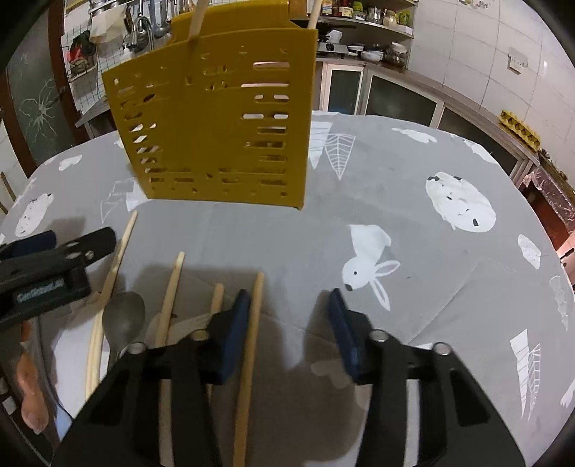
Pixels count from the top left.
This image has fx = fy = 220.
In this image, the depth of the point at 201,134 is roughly 0.13 m.
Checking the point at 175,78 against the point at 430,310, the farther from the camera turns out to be the point at 430,310.
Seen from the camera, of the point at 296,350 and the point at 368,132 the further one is the point at 368,132.
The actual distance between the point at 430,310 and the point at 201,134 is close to 0.19 m.
